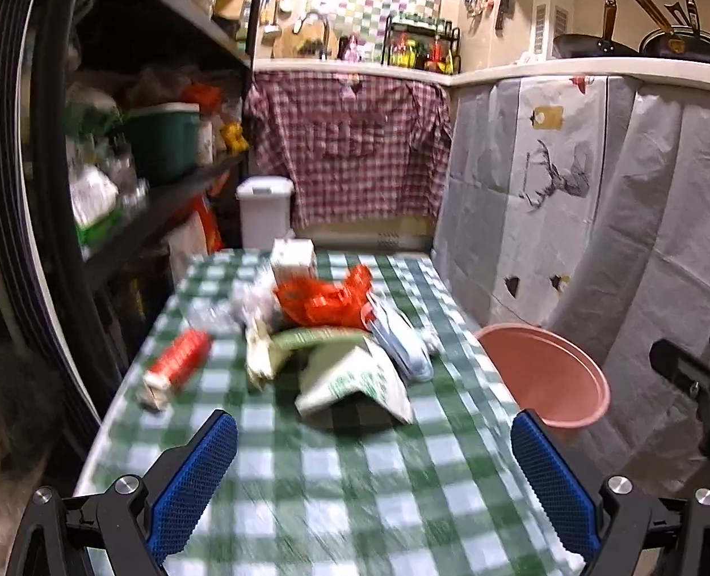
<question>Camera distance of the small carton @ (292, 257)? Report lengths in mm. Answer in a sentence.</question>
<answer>Relative to the camera, the small carton @ (292, 257) sits at a depth of 423 millimetres.</answer>
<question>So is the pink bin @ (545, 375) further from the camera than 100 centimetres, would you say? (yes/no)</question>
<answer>no</answer>
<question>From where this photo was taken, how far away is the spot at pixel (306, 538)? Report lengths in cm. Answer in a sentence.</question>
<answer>The distance between the lens and the spot at pixel (306, 538) is 22.1 centimetres.</answer>
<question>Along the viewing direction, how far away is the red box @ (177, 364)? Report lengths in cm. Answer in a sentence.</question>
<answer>Relative to the camera, the red box @ (177, 364) sits at a depth of 35.7 centimetres.</answer>
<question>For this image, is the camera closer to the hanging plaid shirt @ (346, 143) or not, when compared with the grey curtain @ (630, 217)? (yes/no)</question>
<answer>no</answer>
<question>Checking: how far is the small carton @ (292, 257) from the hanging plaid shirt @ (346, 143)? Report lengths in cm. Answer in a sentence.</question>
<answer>Measured in 3D, the distance from the small carton @ (292, 257) to the hanging plaid shirt @ (346, 143) is 105.0 centimetres.</answer>
